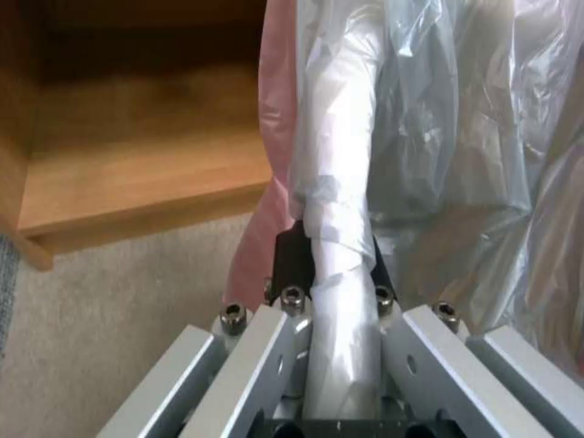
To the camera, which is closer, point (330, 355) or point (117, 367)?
point (330, 355)

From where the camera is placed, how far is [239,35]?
21.66 inches

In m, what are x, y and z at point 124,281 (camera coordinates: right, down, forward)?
(-0.226, 0.064, 0.398)

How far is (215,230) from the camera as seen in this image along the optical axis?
44.9 centimetres

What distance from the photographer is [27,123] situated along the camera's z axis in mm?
382

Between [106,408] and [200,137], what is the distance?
0.911 feet

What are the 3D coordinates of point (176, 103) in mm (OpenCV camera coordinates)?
(-177, -129, 453)

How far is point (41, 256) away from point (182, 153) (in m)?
0.199

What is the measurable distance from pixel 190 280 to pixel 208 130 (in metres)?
0.164

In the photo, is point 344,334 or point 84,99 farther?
point 84,99

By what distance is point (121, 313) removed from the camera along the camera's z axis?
38.1 centimetres

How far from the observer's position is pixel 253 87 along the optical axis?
49.6 cm

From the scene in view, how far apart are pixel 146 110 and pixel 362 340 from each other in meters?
0.444

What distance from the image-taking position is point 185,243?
434 mm

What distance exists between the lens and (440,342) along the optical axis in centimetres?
7.7

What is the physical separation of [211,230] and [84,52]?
298 millimetres

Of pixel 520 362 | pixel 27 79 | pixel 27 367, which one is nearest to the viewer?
pixel 520 362

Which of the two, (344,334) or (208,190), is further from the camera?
(208,190)

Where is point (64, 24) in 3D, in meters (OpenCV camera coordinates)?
(-0.374, -0.236, 0.486)

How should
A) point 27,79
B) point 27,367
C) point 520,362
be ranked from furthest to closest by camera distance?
point 27,79 → point 27,367 → point 520,362

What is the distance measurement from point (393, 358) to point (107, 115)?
1.525 feet

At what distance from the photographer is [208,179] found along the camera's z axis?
400 mm

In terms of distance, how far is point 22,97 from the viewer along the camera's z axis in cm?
37.9
